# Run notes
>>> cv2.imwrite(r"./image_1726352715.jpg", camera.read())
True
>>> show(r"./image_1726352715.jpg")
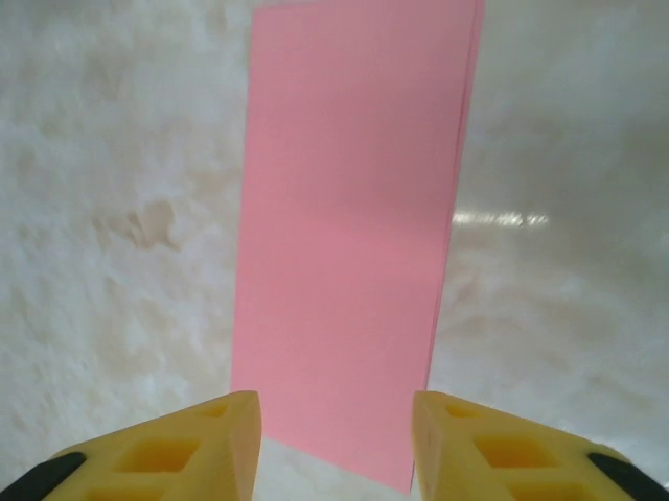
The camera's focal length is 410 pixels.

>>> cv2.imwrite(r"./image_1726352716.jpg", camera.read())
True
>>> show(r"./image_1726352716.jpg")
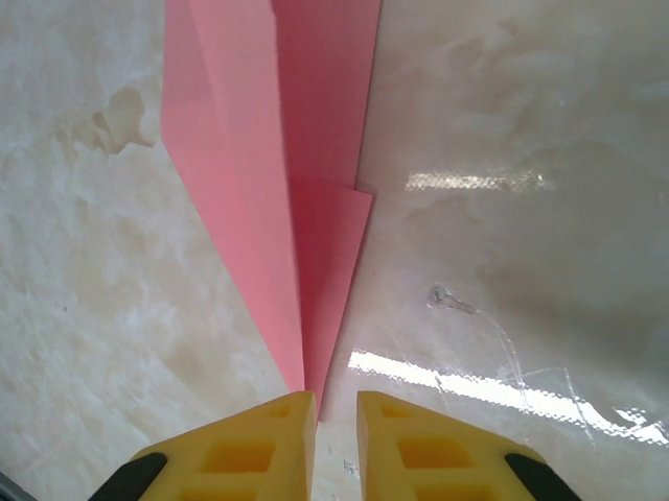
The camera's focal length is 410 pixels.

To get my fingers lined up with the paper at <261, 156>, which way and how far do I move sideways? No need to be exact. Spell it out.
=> left one inch
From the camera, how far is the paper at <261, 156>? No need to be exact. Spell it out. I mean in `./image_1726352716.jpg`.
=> five inches
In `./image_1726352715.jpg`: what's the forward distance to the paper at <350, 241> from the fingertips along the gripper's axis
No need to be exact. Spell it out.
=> three inches
